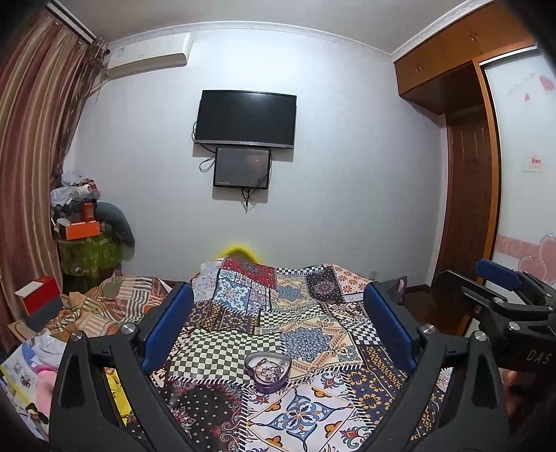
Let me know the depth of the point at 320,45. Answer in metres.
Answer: 1.441m.
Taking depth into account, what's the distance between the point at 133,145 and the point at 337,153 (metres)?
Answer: 1.697m.
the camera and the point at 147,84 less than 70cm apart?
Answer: No.
